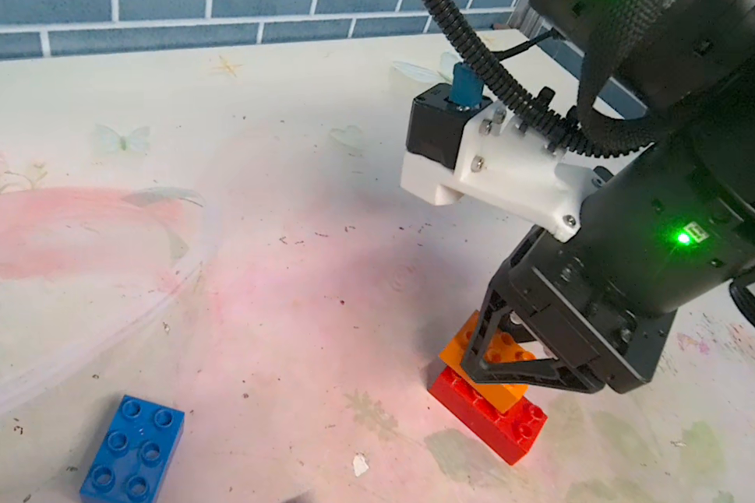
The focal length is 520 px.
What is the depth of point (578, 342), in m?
0.214
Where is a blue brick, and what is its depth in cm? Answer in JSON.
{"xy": [121, 487], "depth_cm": 23.8}
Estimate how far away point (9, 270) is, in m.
0.310
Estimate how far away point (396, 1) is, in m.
0.622
